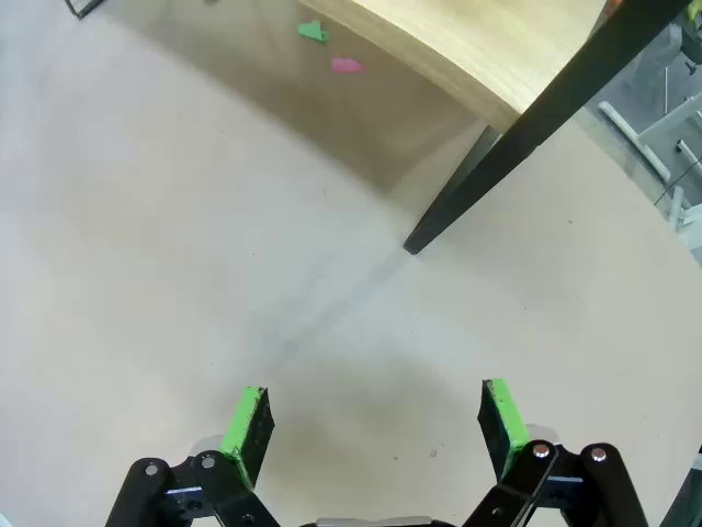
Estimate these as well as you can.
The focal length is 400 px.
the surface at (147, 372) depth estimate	24 cm
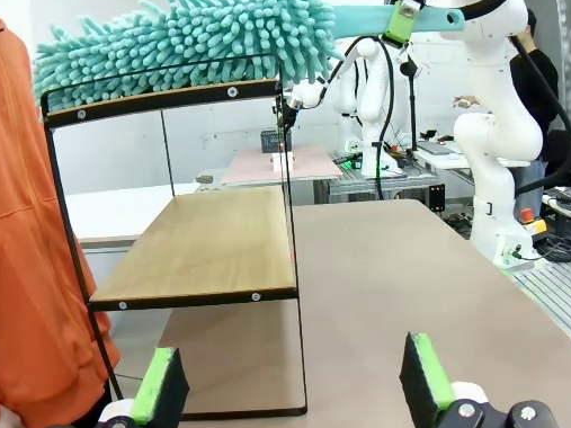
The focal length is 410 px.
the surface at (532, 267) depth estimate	94 cm
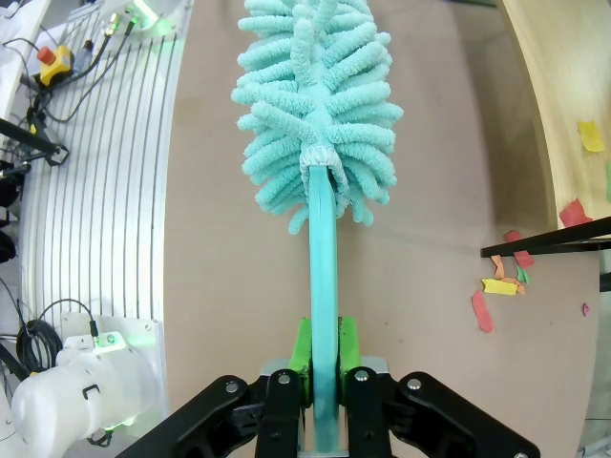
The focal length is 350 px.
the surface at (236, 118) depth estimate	43 cm
